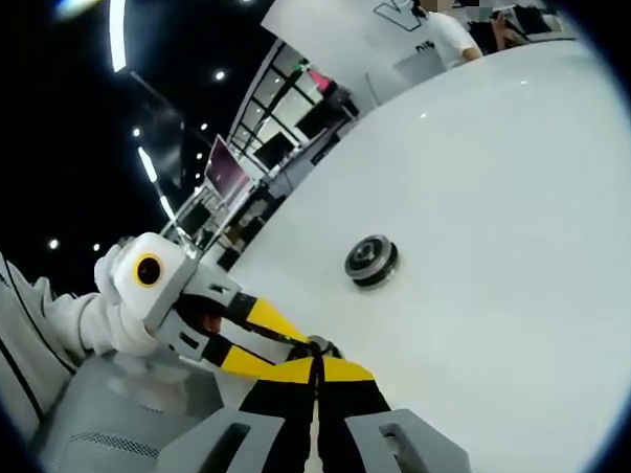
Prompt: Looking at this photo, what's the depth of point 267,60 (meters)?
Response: It's roughly 2.585 meters from the lens.

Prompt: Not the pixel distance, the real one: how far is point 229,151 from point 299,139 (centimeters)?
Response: It's about 345.3 centimeters.

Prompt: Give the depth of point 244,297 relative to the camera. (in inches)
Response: Point 244,297 sits about 6.2 inches away.

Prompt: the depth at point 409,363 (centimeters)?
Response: 9.7 centimeters or so.

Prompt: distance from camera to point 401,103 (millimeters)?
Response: Close to 654 millimeters.

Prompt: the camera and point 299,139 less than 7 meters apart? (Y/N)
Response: Y

